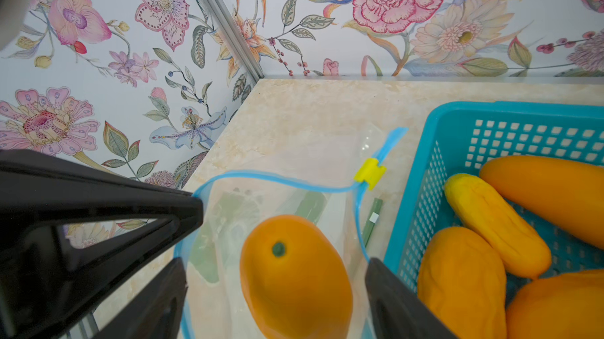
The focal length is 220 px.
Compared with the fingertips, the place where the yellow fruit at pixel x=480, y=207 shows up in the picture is higher.
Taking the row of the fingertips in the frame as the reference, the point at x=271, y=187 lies above it.
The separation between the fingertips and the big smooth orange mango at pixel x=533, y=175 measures 31.6 centimeters.
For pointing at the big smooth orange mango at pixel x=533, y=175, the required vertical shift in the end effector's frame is down.
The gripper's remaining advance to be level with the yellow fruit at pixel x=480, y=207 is 14.2 centimeters.
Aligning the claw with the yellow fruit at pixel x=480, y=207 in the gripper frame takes 23.3 centimeters right and 8.7 centimeters down.
